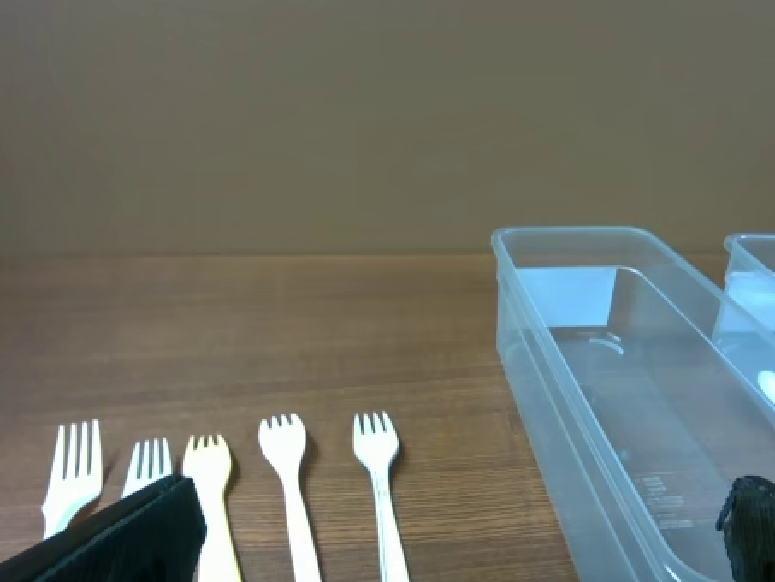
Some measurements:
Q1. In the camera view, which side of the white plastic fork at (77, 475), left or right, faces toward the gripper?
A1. Right.

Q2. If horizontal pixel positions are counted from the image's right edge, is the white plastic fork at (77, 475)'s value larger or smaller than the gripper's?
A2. Larger.

